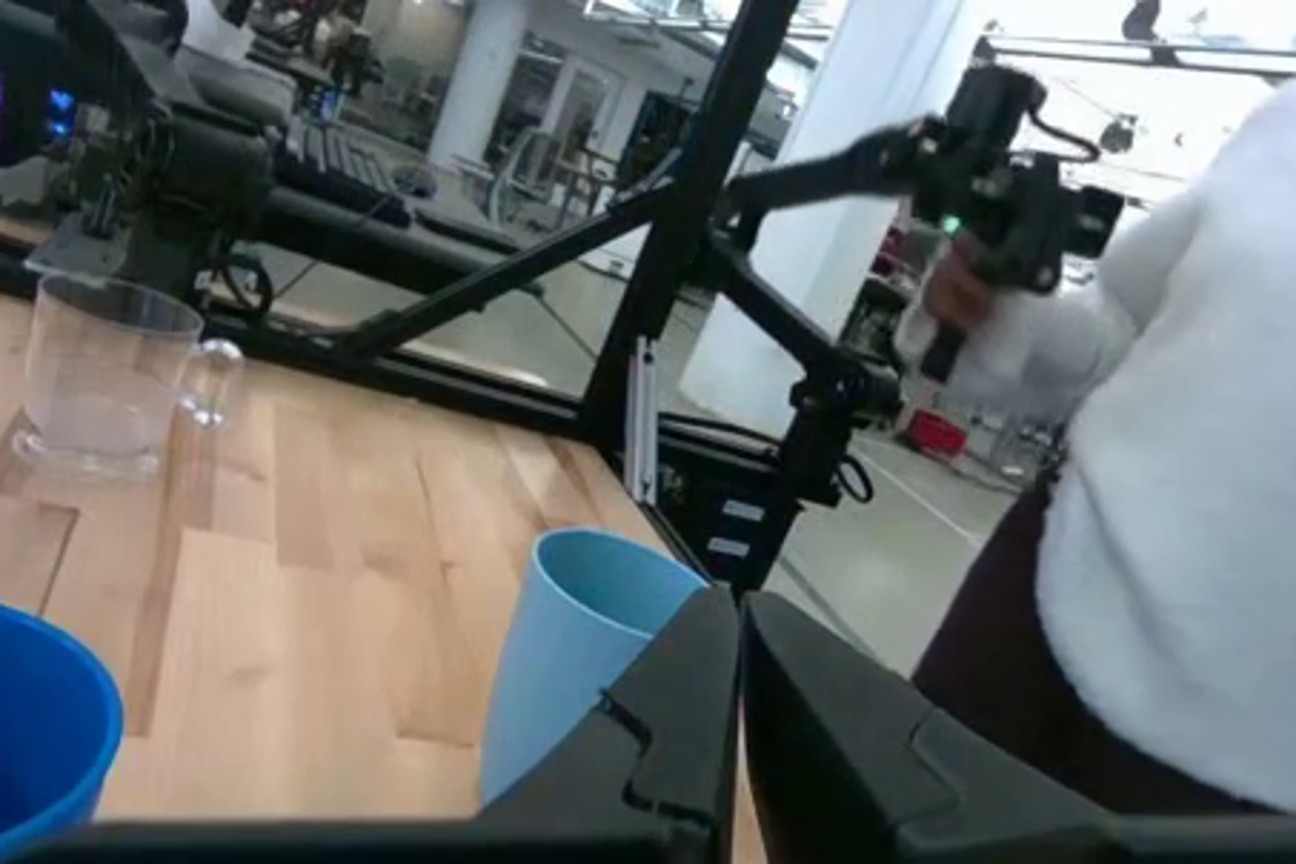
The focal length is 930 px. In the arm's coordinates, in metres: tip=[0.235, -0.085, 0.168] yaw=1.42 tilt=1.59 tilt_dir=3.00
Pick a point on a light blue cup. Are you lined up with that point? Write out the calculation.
Light blue cup: at (567, 633)
Going straight down, the gripper lands: below the image
Offset right in the image ≈ 0.004 m
Offset up in the image ≈ 0.190 m
Image right, in the arm's axes = (cos(yaw), sin(yaw)) = (cos(1.42), sin(1.42)) = (0.150, 0.989)
Image up, in the arm's axes = (-sin(yaw), cos(yaw)) = (-0.989, 0.150)
Move = offset right × image right + offset up × image up = 0.004 × (0.150, 0.989) + 0.190 × (-0.989, 0.150) = (-0.187, 0.032) m
Goal = tip + move = (0.235, -0.085) + (-0.187, 0.032) = (0.048, -0.053) m
Length of the move = √((-0.187)² + 0.032²) = 0.190 m
Lined up (within 0.02 m)? 0.190 ≥ 0.02, so no
